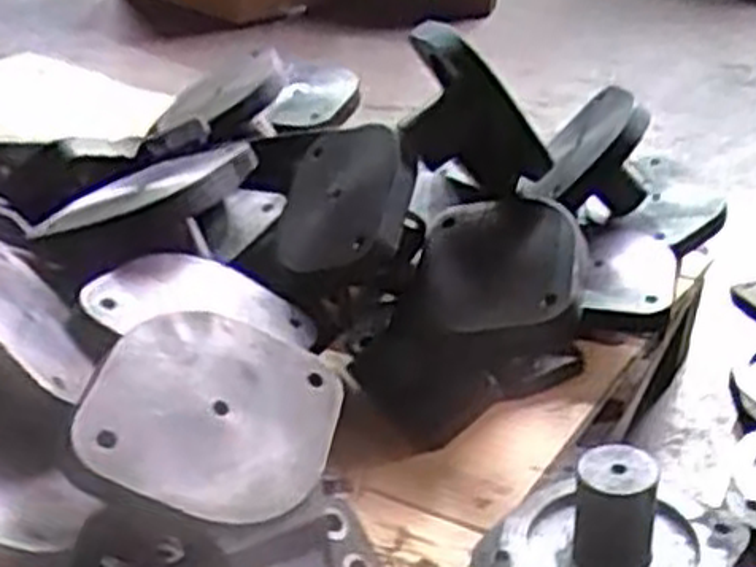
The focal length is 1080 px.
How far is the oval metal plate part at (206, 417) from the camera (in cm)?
63.1
